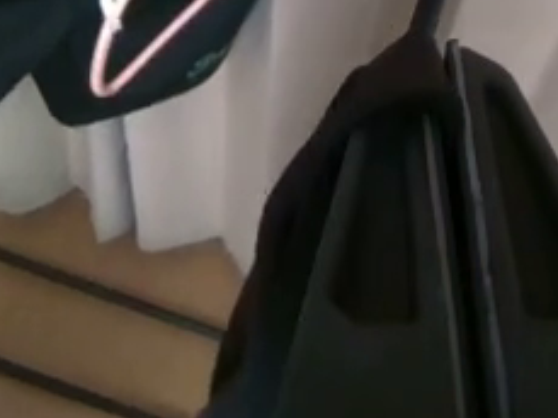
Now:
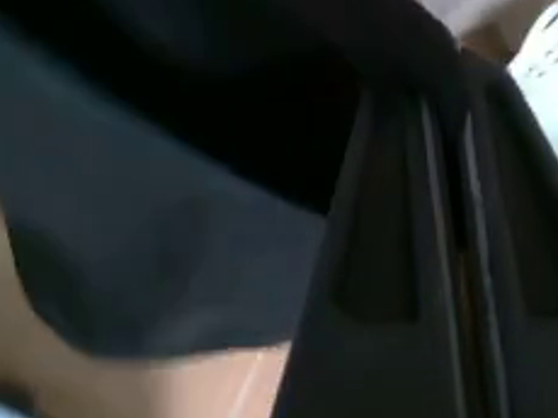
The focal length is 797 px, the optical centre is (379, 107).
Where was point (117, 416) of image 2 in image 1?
out of view
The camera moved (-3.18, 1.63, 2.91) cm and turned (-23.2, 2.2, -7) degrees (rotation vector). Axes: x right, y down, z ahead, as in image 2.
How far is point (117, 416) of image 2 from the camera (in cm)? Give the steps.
Match in image 1: out of view, so can't triangulate
Depth by eye ≈ 113.1 cm
